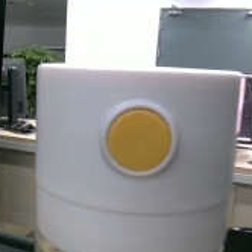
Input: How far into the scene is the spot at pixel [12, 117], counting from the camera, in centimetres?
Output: 202.8 cm.
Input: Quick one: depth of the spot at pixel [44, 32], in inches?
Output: 147.5 in.
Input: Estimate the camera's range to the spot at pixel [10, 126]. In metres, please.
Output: 1.873 m.
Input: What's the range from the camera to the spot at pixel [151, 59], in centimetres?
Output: 332.4 cm.
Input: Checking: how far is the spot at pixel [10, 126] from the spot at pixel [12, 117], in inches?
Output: 6.7 in.
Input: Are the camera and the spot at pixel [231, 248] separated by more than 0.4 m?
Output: Yes.
